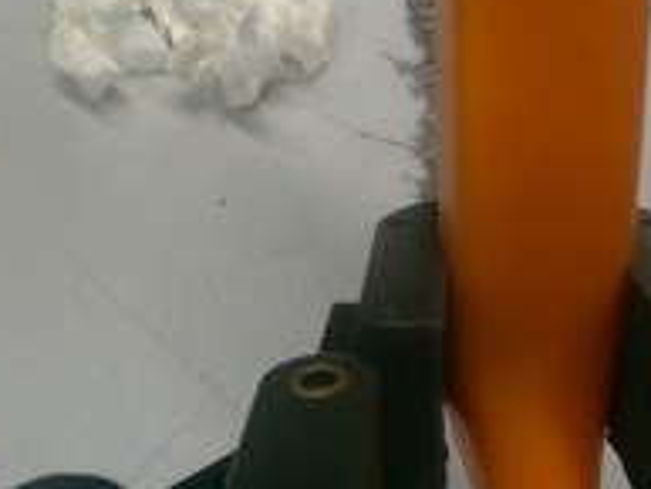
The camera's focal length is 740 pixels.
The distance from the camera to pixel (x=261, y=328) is 223 millimetres.
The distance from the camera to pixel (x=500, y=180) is 79 millimetres.
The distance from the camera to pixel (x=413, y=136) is 248 millimetres.
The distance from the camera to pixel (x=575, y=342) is 83 millimetres.
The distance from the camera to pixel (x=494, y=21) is 75 millimetres.
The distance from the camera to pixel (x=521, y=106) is 77 millimetres.
